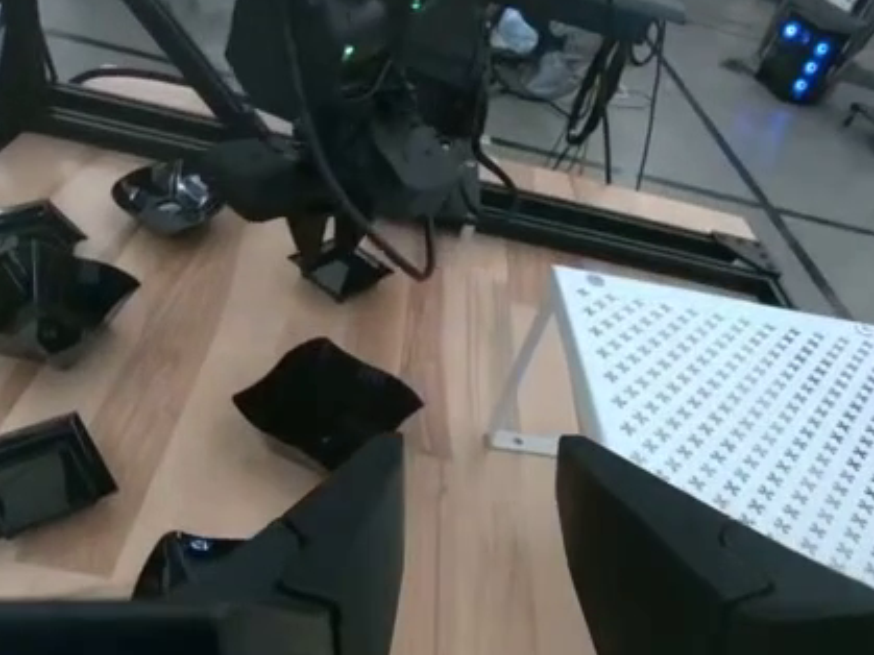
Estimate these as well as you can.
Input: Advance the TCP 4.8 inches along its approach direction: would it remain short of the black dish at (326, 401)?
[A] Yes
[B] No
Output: A
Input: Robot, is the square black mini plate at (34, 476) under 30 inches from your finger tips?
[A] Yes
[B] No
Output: A
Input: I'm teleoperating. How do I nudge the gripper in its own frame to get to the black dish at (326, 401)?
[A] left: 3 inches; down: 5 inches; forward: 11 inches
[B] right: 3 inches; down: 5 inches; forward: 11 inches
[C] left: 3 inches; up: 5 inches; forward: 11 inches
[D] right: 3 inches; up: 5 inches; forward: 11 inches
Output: A
